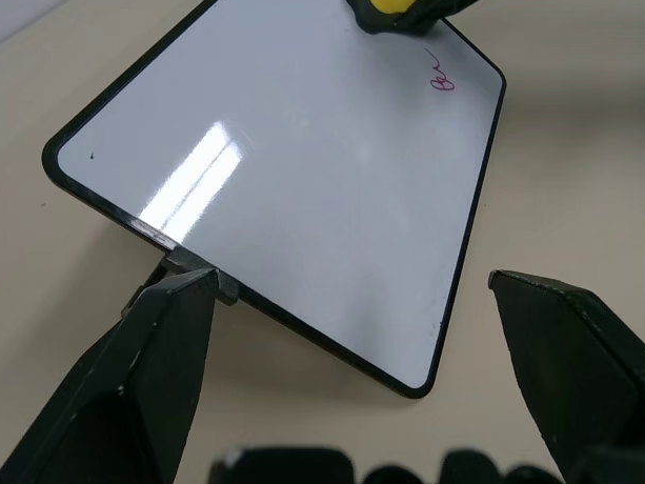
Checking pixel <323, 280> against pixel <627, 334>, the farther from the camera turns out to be pixel <323, 280>.
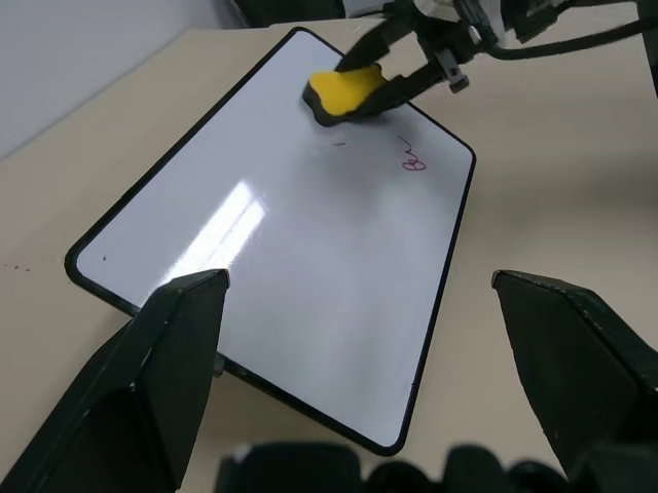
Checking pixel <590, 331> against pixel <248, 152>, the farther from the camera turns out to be pixel <248, 152>.
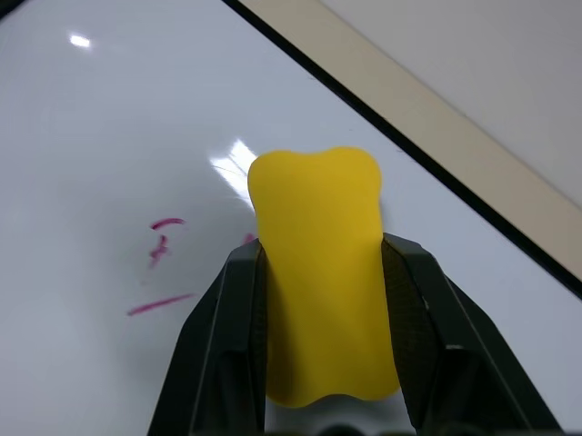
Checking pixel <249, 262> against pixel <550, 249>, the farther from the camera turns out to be pixel <550, 249>.
